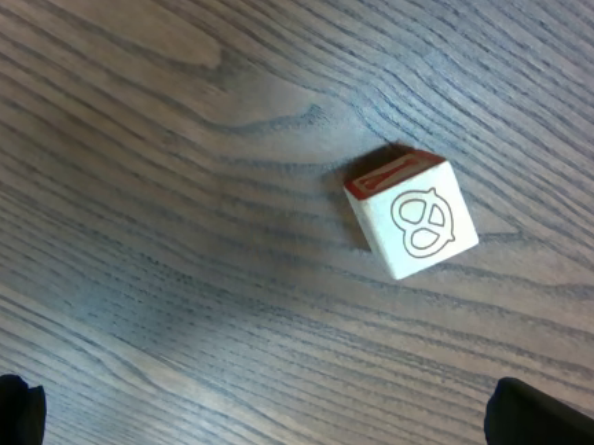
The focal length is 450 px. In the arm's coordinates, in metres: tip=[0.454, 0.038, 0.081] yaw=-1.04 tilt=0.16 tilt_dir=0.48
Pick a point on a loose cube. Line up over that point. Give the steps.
Loose cube: at (410, 216)
Where the gripper would land: (246, 267)
Error right in the picture ≈ 0.051 m
Error up in the picture ≈ 0.028 m
Picture right, in the arm's axes = (cos(yaw), sin(yaw)) = (cos(-1.04), sin(-1.04)) = (0.506, -0.862)
Picture up, in the arm's axes = (-sin(yaw), cos(yaw)) = (0.862, 0.506)
Move = error right * picture right + error up * picture up = 0.051 * (0.506, -0.862) + 0.028 * (0.862, 0.506) = (0.050, -0.030) m
Goal = tip + move = (0.454, 0.038) + (0.050, -0.030) = (0.504, 0.008) m
Distance to move = sqrt(0.050^2 + (-0.030)^2) = 0.058 m
Lined up already (within 0.02 m)? 0.058 >= 0.02, so no
